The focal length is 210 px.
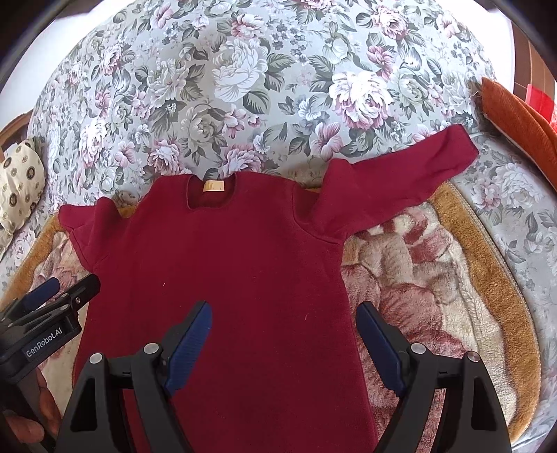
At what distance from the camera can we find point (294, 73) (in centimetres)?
28.7

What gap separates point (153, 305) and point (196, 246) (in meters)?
0.096

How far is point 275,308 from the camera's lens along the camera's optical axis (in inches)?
7.92

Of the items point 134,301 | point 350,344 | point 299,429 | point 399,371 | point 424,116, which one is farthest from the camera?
point 424,116

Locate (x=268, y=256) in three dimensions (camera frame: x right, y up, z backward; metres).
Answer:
(-0.013, -0.010, -0.245)

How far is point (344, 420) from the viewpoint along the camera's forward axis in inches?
4.94

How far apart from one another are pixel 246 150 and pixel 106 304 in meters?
0.330

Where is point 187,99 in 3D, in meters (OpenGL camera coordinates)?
(-0.174, 0.276, -0.304)

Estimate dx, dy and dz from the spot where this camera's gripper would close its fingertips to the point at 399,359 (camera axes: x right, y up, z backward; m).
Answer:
(0.044, -0.006, 0.065)

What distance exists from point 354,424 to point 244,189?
0.354 metres

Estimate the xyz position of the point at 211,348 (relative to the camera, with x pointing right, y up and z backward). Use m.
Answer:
(-0.065, -0.094, -0.178)

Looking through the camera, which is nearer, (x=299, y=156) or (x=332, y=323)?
(x=332, y=323)

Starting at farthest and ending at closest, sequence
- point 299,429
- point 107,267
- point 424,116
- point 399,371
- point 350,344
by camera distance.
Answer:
1. point 424,116
2. point 107,267
3. point 350,344
4. point 299,429
5. point 399,371

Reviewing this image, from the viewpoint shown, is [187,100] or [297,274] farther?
[187,100]

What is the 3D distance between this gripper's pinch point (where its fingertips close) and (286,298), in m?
0.079

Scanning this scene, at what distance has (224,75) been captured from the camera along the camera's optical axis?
0.290 meters

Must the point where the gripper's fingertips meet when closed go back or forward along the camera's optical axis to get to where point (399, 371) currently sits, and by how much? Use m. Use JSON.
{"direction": "back", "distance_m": 0.069}

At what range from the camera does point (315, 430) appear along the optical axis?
0.123 meters

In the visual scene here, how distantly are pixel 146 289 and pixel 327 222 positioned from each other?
0.243 m

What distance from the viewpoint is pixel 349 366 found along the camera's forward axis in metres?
0.156

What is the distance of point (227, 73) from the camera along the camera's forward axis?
288mm

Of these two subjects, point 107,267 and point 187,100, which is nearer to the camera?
point 107,267

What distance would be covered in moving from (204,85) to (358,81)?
0.280 m

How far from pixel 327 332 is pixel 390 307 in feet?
0.249

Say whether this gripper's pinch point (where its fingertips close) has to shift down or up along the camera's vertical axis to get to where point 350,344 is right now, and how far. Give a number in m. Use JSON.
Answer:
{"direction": "down", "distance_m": 0.049}

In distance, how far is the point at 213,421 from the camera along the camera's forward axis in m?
0.132

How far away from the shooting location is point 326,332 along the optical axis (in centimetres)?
17.8
